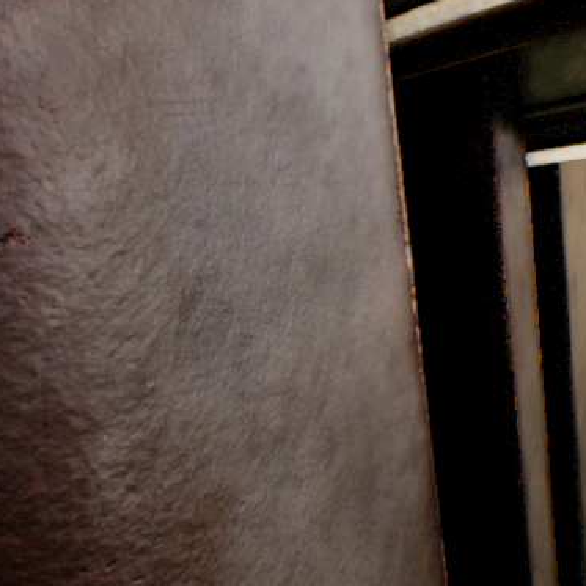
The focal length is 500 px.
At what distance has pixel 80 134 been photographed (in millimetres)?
719

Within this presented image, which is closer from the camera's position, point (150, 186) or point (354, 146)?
point (150, 186)

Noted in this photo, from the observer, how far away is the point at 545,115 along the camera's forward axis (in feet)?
8.01

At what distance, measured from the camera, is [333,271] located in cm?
125

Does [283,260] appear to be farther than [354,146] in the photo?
No

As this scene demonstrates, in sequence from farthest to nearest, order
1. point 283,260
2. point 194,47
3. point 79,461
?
point 283,260
point 194,47
point 79,461

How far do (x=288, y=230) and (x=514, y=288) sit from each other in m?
1.73

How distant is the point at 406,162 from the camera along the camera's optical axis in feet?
7.83

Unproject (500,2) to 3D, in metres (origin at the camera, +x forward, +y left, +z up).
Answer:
(1.37, -0.56, 0.80)

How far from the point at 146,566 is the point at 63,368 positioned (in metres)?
0.37

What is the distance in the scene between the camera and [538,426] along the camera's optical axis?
2798 mm

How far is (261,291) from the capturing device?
104 cm

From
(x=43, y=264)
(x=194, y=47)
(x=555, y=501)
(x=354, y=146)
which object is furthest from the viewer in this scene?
(x=555, y=501)

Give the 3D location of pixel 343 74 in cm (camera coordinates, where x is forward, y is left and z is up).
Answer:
(128, -13, 56)

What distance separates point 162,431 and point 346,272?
2.10 feet

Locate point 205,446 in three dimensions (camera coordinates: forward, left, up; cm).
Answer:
(92, 16, -28)

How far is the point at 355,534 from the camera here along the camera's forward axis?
52.6 inches

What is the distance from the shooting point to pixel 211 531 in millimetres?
935

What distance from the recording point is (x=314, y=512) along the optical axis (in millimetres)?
1192

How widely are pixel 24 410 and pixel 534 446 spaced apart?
106 inches

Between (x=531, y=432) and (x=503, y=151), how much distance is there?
1.44 meters

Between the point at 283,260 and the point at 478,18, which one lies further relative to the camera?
the point at 478,18

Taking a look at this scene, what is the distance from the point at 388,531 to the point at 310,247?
2.86 ft
